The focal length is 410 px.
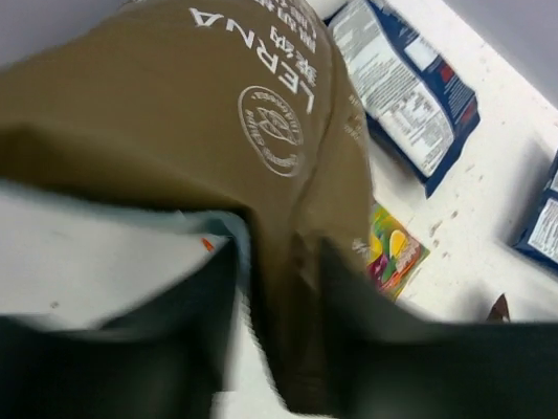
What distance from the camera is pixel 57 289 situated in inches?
11.48

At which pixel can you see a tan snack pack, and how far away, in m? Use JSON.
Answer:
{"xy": [165, 102], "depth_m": 0.126}

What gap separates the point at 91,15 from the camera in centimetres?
30.6

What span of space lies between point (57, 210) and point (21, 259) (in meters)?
0.040

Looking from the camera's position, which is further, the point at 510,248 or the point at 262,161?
the point at 510,248

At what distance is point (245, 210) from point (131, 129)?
41 millimetres

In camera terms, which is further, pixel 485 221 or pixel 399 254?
pixel 485 221

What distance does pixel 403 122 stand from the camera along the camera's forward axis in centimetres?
34.8

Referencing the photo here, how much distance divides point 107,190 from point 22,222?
0.221m

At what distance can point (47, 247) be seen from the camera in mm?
295

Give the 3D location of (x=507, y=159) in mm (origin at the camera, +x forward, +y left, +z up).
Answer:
(427, -247, 54)

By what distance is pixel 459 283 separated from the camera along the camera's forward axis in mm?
381

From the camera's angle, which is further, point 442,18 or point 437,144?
point 442,18

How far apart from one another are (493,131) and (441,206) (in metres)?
0.118

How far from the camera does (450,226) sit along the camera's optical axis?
391 mm

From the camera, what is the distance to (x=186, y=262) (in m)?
0.319

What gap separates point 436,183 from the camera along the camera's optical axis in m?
0.360

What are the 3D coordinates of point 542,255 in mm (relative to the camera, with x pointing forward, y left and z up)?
(386, -258, -45)
